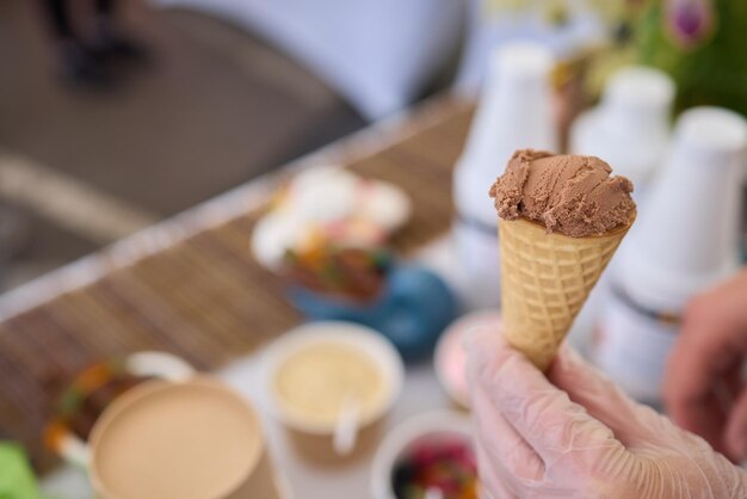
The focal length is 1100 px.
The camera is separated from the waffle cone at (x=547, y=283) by 44 cm.
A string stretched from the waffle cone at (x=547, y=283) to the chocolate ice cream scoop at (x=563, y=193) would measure 4 cm.
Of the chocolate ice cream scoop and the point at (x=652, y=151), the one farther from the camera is the point at (x=652, y=151).
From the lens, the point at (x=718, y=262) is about 58 cm away.
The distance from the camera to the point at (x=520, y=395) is 46 cm.
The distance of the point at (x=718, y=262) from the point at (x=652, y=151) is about 7 cm.
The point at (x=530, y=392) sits 46 cm from the camera.
